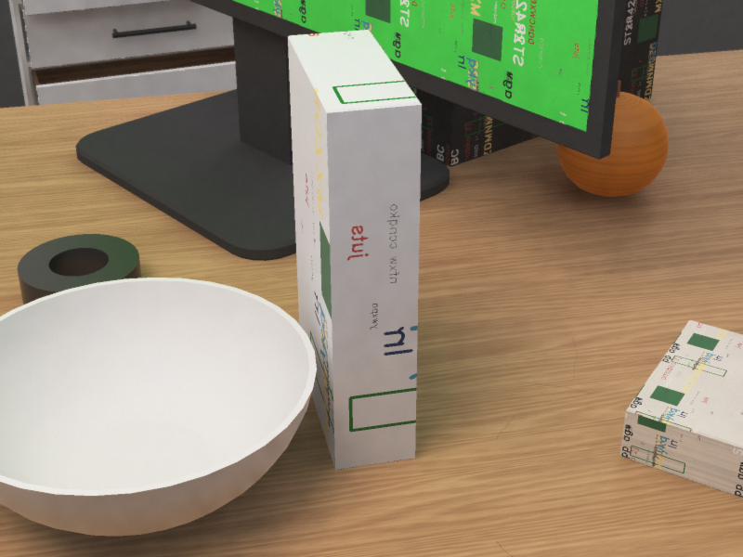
The distance from the camera to the box located at (358, 240) is forty-seven centimetres.
Along the camera's viewing axis, the monitor located at (435, 51) is sixty-two centimetres out.
Measured from the camera, the bowl located at (145, 402) is fifty-six centimetres away.
